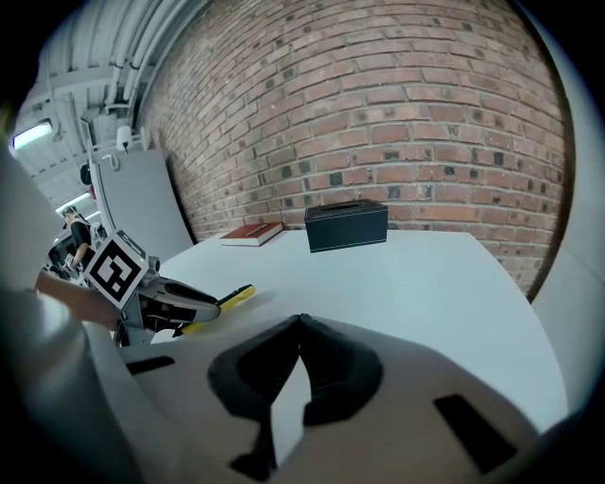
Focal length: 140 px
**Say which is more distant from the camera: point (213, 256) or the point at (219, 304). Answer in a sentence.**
Point (213, 256), it's more distant.

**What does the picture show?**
A fisheye view past dark gripper jaws shows a white table against a brick wall, with a black box, a reddish-brown book and another gripper with a square marker near a yellow and black object.

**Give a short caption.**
Grippers over a white table by a brick wall

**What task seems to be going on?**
The gripper at left seems to be picking up or handling a yellow and black object on the table.

